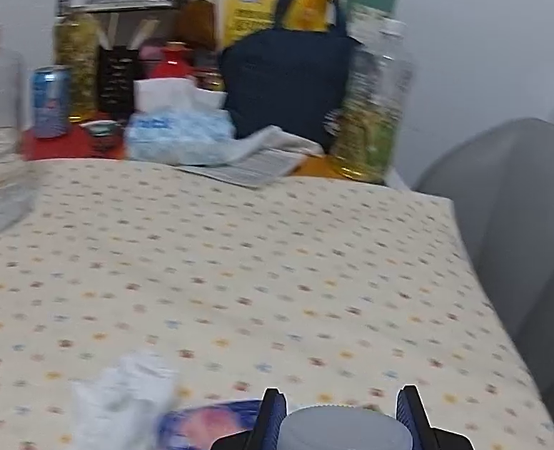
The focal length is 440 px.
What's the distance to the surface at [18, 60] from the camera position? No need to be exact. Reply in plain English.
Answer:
The camera's distance to the surface at [18, 60] comes out to 0.36m.
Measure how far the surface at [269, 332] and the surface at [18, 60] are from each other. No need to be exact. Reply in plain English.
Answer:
The real-world distance between the surface at [269, 332] and the surface at [18, 60] is approximately 0.36m.
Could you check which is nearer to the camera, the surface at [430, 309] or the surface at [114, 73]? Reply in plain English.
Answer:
When the surface at [430, 309] and the surface at [114, 73] are compared by distance to the camera, the closer is the surface at [430, 309].
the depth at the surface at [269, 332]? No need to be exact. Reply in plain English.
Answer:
Relative to the camera, the surface at [269, 332] sits at a depth of 0.31m.
